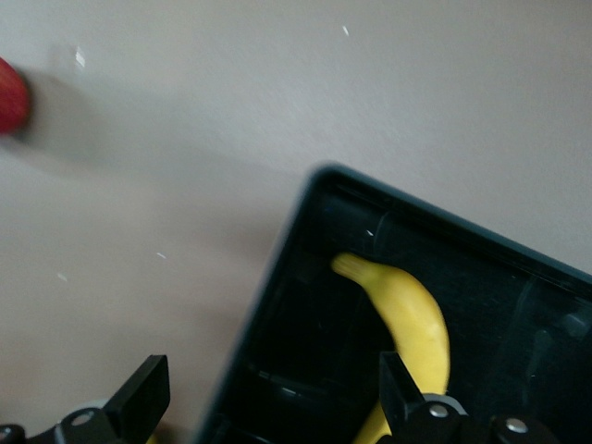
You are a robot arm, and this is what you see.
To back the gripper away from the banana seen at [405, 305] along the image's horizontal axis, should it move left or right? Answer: Left
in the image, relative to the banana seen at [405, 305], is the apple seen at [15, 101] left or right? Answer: Left
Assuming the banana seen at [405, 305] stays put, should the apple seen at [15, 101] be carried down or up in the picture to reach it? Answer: Down
